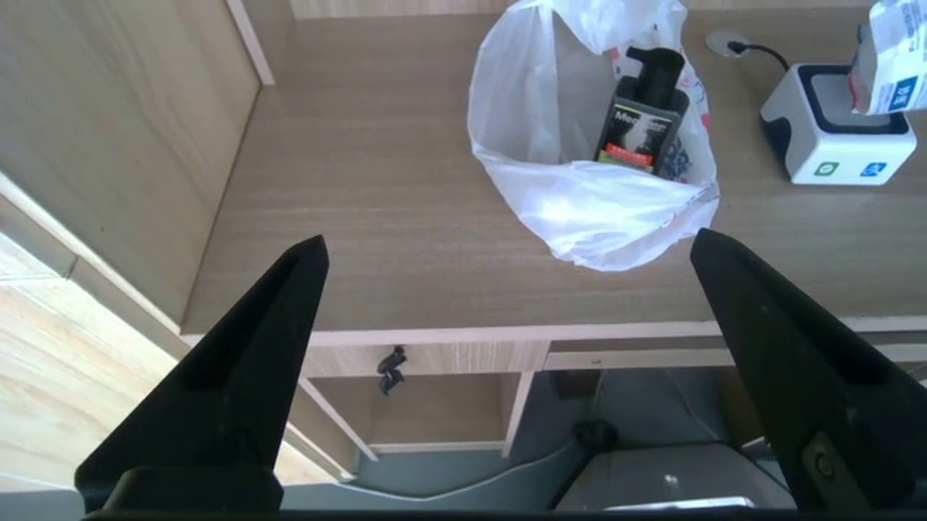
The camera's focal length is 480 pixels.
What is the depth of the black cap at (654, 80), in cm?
36.4
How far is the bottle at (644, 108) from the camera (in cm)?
39.2
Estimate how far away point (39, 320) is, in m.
0.34
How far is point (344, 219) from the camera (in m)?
0.46
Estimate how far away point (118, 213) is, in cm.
32.9
